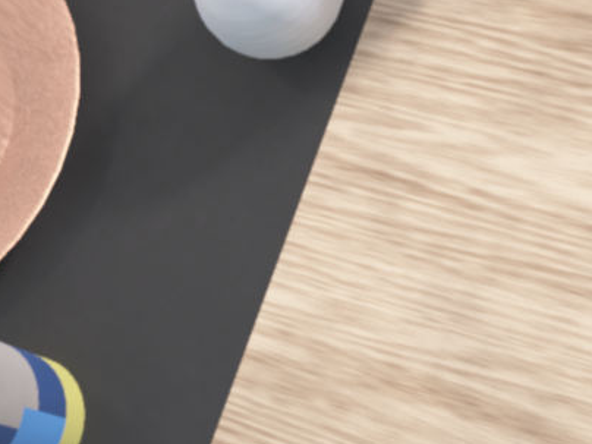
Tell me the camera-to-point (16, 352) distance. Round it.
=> roughly 0.55 m
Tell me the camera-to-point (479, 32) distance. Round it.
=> roughly 0.56 m
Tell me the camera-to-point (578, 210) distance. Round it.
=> roughly 0.52 m
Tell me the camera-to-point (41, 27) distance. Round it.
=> roughly 0.63 m
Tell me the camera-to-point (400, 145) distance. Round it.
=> roughly 0.56 m
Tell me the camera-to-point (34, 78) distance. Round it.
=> roughly 0.63 m
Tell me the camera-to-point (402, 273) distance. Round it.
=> roughly 0.54 m
